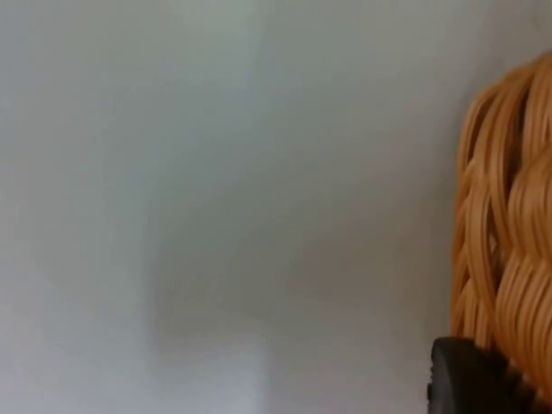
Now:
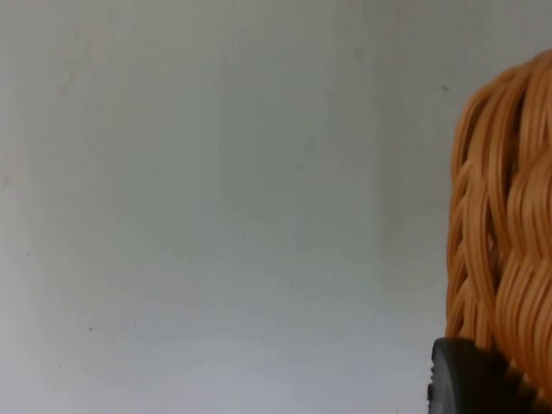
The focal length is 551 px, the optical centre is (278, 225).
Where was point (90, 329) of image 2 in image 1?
out of view
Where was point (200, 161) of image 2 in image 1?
[215, 214]
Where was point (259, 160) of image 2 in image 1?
[327, 213]
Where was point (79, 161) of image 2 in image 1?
out of view
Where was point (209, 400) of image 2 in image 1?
out of view
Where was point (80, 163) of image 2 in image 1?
out of view
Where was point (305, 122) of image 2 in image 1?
[418, 145]
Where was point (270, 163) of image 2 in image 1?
[346, 220]
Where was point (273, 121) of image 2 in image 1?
[359, 142]
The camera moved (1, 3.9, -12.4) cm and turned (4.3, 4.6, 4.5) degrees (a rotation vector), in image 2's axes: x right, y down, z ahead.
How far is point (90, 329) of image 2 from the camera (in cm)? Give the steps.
Same point in image 1: out of view, so can't triangulate
Depth ≈ 24.6 cm
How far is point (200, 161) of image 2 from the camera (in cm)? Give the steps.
Same point in image 1: (215, 214)
Lens distortion: small
Without the rotation = (215, 214) rotated by (-4.3, -4.6, -4.5) degrees = (171, 262)
Parallax in y = 262 - 161 = 101 px
Pixels from centre = 262 - 225 = 37 px
Depth = (focal length * move down - pixels from centre * move ahead) / parallax = (551 * 3.9 - 37 * (-12.4)) / 101 = (2148.9 - (-458.8)) / 101 = 2607.7 / 101 = 25.8 cm
